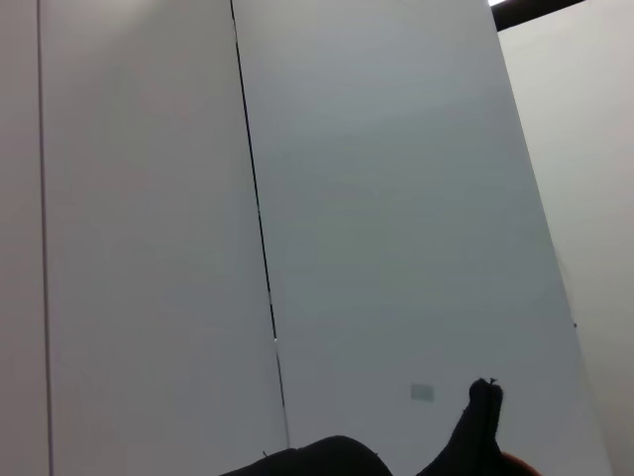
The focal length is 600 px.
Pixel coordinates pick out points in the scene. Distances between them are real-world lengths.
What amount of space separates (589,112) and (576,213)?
282 mm

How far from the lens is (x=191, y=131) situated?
0.809m

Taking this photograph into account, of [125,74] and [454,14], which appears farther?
[454,14]

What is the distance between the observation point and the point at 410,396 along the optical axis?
0.800 m

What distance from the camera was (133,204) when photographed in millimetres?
655

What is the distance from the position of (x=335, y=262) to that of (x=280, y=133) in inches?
9.12

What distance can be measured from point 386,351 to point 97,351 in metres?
0.406

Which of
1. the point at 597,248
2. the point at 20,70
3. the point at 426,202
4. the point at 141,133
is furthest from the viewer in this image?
the point at 597,248

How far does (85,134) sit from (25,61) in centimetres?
8.5

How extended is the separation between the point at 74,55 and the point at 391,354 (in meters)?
0.531

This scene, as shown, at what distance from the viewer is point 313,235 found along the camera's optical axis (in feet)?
2.922

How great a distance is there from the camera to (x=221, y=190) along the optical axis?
832 mm

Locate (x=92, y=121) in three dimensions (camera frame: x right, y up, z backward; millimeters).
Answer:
(-227, 125, -634)

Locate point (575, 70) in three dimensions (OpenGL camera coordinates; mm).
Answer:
(725, 466, -1673)

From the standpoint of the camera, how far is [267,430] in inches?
30.17

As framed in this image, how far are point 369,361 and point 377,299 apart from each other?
85mm

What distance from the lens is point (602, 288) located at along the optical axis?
1.488 meters

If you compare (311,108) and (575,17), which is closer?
(311,108)

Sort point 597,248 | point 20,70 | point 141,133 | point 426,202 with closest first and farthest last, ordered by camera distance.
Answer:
point 20,70 < point 141,133 < point 426,202 < point 597,248

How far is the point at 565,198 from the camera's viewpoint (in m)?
1.590

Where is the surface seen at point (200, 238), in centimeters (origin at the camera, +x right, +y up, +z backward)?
(-13.7, 0.3, -75.3)

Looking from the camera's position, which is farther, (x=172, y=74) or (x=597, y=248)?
(x=597, y=248)

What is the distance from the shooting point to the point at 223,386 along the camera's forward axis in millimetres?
707
